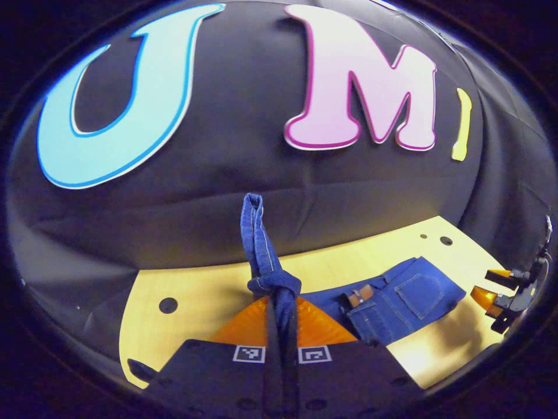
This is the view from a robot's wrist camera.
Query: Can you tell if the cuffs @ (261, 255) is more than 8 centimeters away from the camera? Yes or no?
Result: Yes.
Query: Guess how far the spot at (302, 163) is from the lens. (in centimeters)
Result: 25.9 centimeters.
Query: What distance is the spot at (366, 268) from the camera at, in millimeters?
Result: 389 millimeters.
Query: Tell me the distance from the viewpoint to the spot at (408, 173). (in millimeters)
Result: 318 millimeters.
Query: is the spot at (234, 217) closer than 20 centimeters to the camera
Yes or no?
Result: No.
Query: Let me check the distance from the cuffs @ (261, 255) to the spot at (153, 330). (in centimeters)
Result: 35.8 centimeters.
